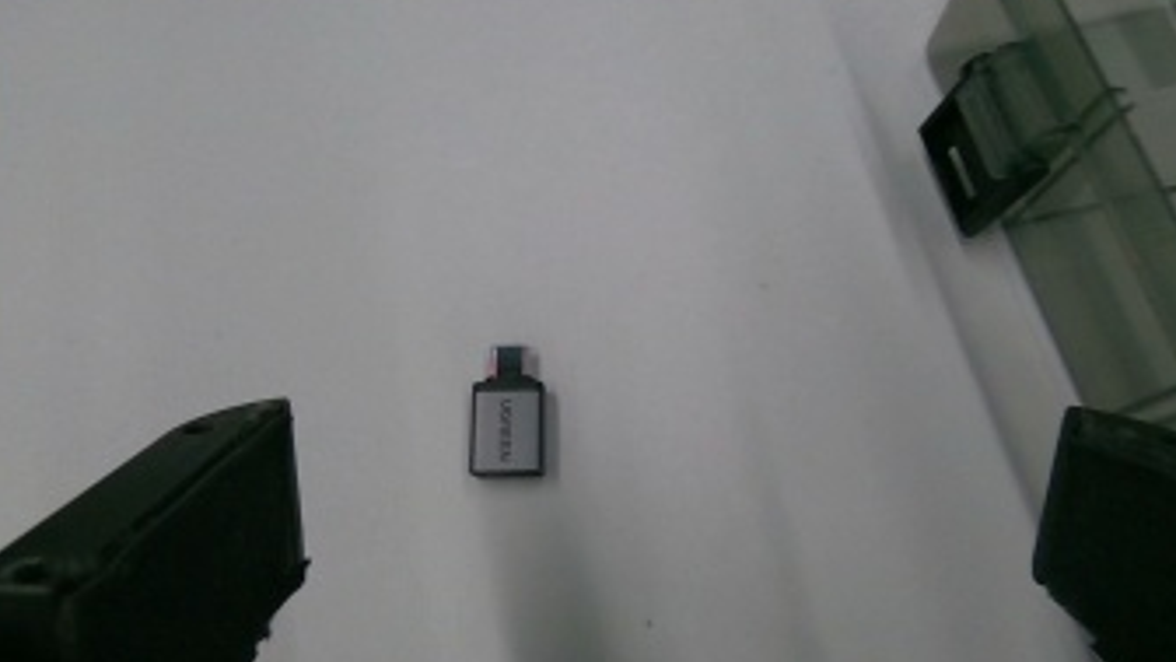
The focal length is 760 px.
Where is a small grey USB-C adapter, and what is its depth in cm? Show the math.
Position in the image: (505, 432)
Opposite edges: (507, 348), (507, 474)
Size in pixels = 474 - 348 = 126 px
True size: about 2.5 cm
Distance from the camera = focal length * true size / size in pixels = 760 * 2.5 / 126 = 15.1 cm
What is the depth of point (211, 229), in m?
0.172
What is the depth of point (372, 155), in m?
0.176
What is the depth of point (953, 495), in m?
0.148
